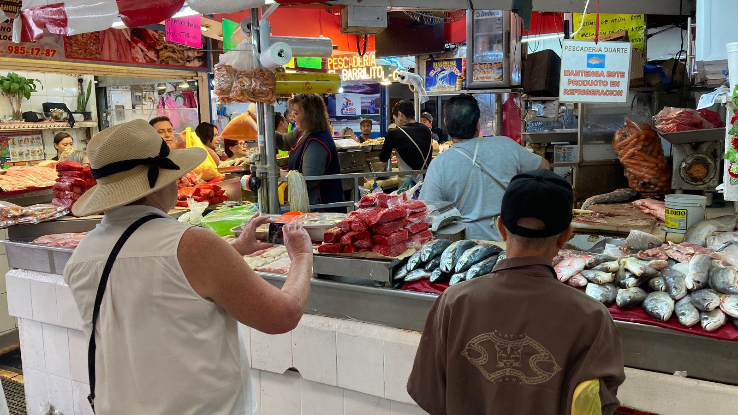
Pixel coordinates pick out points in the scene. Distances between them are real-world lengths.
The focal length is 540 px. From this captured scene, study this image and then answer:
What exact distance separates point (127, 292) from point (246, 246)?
0.85 metres

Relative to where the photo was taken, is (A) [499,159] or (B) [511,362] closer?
(B) [511,362]

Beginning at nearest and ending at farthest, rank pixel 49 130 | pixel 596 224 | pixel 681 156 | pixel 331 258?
pixel 331 258
pixel 596 224
pixel 681 156
pixel 49 130

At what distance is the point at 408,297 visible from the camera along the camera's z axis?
2576 millimetres

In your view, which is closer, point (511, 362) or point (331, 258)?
point (511, 362)

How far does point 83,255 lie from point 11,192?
454cm

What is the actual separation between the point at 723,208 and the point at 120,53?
24.5 ft

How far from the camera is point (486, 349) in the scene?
1.57 meters

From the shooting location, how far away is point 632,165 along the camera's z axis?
229 inches

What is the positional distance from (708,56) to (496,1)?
181 centimetres

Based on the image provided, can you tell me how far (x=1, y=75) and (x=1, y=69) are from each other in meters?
3.44

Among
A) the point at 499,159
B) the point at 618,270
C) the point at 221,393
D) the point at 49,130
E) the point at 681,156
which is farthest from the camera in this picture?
the point at 49,130

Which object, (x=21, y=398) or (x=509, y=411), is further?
(x=21, y=398)

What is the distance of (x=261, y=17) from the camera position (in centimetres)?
376

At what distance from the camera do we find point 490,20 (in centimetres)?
573

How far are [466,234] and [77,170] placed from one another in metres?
3.36

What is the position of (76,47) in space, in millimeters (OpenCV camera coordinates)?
(-3731, -2037, 6910)

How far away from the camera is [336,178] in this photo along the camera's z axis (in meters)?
4.62

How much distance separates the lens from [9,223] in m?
4.23

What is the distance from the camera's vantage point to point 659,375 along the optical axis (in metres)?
2.10

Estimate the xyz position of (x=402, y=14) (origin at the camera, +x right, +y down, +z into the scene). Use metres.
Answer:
(0.64, -3.64, 10.19)

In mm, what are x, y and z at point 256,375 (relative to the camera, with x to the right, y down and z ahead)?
(-654, 976, 3154)

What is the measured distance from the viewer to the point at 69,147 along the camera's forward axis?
26.1 ft
